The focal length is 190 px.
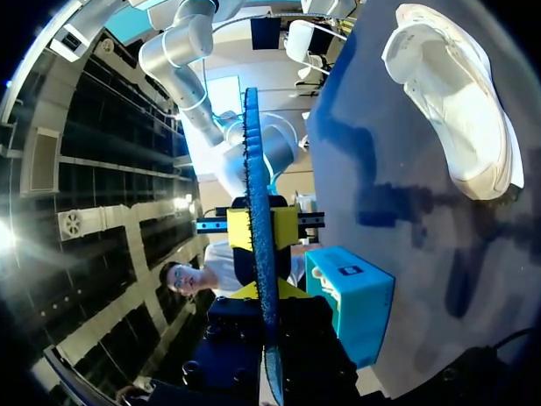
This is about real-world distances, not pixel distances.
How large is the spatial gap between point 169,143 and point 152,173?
1.173 meters

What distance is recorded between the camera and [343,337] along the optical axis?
0.312 metres

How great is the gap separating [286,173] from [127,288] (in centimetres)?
385.1

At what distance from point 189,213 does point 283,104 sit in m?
4.632

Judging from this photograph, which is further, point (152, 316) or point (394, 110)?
point (152, 316)

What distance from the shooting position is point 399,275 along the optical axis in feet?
1.005

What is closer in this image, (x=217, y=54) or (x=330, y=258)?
(x=330, y=258)

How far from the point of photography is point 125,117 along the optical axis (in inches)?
115.52

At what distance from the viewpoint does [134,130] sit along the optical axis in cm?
326.4

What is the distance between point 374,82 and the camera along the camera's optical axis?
0.309m

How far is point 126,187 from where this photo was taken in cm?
312.6

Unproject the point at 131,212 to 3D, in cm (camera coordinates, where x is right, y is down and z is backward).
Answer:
(-305.5, 19.0, -322.3)

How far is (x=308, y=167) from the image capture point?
2299mm

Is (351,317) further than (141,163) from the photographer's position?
No

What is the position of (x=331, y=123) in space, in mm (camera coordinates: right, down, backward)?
(228, -299, -621)

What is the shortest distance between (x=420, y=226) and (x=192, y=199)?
6010 millimetres

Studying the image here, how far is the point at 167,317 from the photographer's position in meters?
3.578
